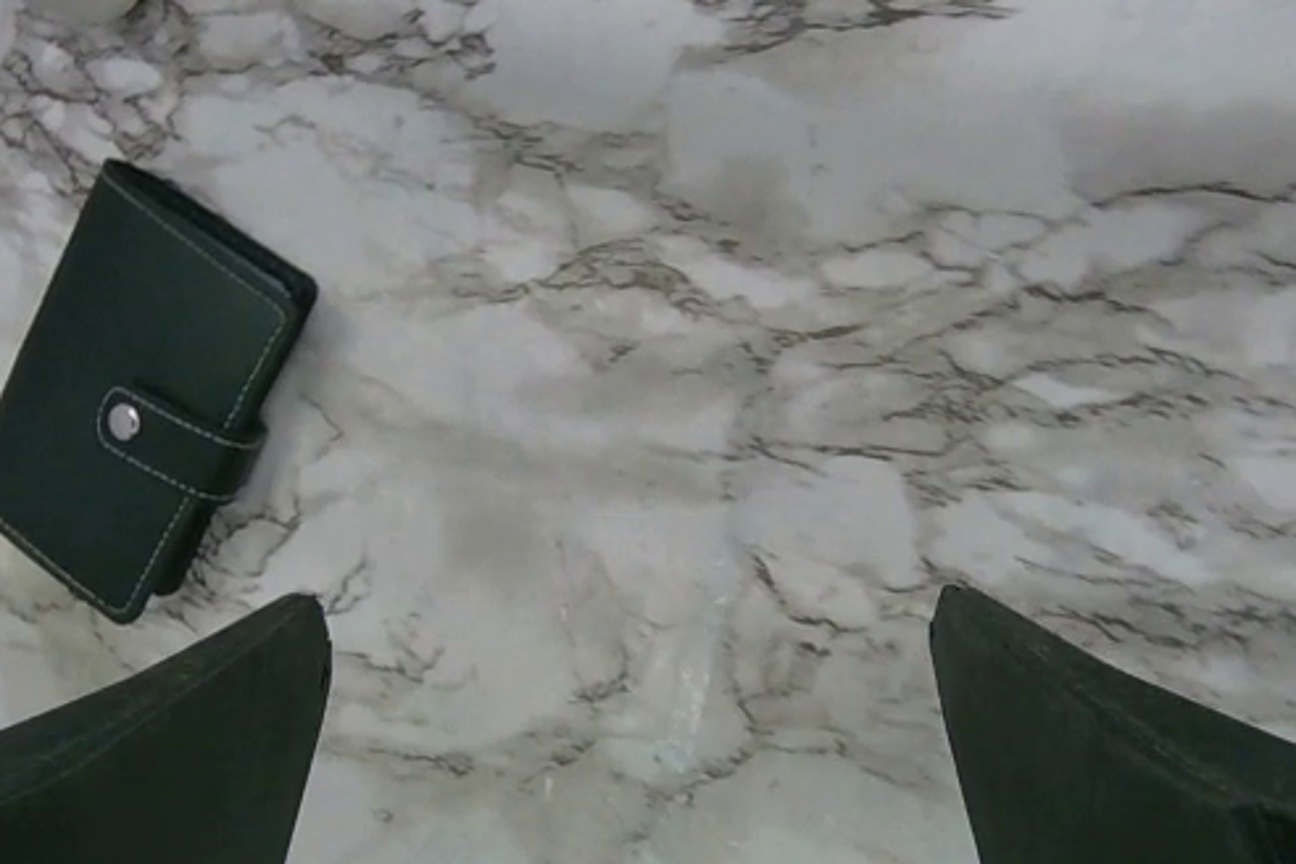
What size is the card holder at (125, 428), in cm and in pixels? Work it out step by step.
True size: about 10.9 cm
Edges: (60, 578), (220, 220)
Apparent size = sqrt((220 - 60)^2 + (578 - 220)^2) = 392 px
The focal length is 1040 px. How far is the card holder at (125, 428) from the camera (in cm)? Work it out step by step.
Depth = focal length * true size / apparent size = 1040 * 10.9 / 392 = 28.9 cm
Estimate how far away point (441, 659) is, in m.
0.275
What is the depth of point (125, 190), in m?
0.272
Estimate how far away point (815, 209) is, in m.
0.238
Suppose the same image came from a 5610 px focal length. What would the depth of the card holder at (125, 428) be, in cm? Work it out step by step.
Depth = focal length * true size / apparent size = 5610 * 10.9 / 392 = 156.0 cm
